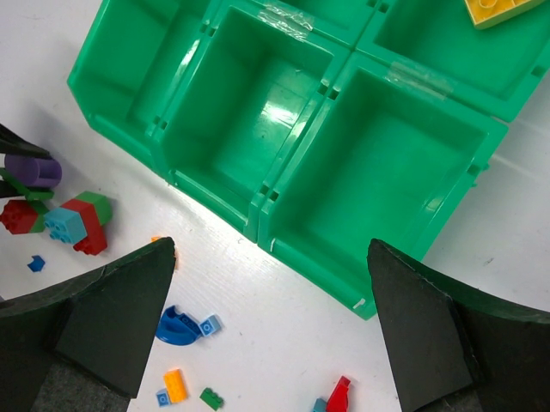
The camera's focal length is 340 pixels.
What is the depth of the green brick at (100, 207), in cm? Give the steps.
Real size ~ 4.1 cm
Edges: (86, 191), (110, 218)
Apparent size = sqrt((110 - 86)**2 + (218 - 191)**2) = 36 px
Distance from the camera = focal length * real size / apparent size = 340 * 4.1 / 36 = 38.7 cm
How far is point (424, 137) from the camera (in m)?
0.304
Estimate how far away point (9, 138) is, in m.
0.392
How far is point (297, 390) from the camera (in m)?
0.342
